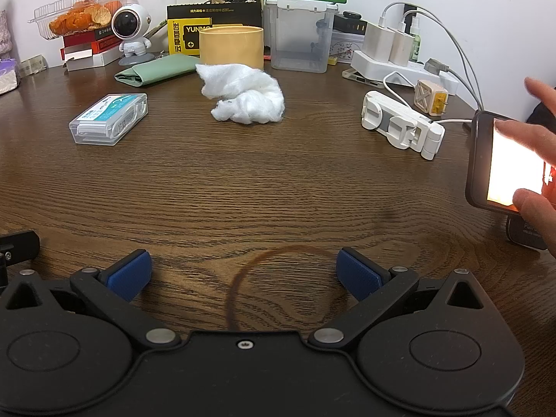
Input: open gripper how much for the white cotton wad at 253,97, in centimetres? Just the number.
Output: 8.4
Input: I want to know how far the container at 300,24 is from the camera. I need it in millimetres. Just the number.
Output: 402
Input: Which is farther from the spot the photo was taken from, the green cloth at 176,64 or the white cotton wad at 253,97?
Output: green cloth
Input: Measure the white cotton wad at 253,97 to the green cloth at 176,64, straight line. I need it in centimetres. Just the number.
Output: 22.9
